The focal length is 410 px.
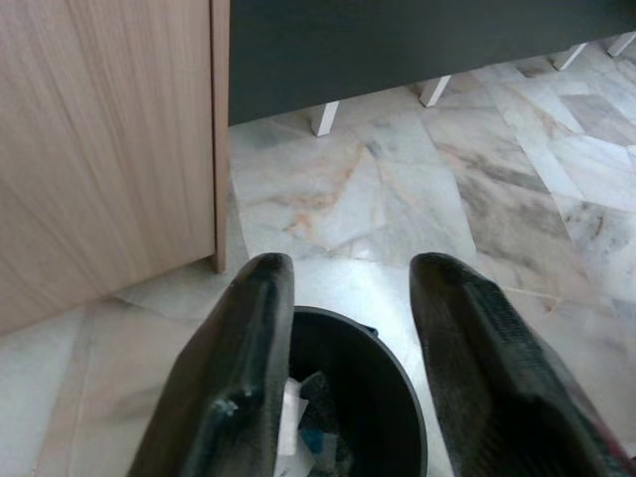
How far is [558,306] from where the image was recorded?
971 mm

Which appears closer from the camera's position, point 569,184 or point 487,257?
point 487,257

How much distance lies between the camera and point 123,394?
26.15 inches

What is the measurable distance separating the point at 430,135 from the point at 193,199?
813 millimetres

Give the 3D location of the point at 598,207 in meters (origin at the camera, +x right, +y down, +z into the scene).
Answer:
(0.822, -0.101, 1.187)

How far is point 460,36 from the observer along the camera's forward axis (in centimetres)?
82.5

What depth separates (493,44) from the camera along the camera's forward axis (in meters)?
0.904

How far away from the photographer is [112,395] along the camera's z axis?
2.165 feet

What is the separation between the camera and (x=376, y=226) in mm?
953

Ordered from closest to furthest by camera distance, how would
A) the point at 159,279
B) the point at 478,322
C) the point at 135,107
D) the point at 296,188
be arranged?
the point at 478,322, the point at 135,107, the point at 159,279, the point at 296,188

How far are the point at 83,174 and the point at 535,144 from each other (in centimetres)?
125.5

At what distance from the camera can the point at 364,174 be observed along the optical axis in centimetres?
102.2

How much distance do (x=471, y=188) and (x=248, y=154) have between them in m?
0.595

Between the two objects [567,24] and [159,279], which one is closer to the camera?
[159,279]

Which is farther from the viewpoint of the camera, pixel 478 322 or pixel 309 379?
pixel 309 379

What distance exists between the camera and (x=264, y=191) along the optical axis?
923mm

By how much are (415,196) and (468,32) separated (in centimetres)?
38.0

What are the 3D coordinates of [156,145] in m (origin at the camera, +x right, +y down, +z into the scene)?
(-0.176, -0.103, 0.435)

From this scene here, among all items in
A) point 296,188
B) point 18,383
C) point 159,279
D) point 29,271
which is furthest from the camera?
point 296,188

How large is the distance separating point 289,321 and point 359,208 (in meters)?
0.897

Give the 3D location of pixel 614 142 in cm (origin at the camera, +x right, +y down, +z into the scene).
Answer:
(99.2, -33.2, 135.5)

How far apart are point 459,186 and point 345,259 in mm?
419

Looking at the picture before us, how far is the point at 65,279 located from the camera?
554mm
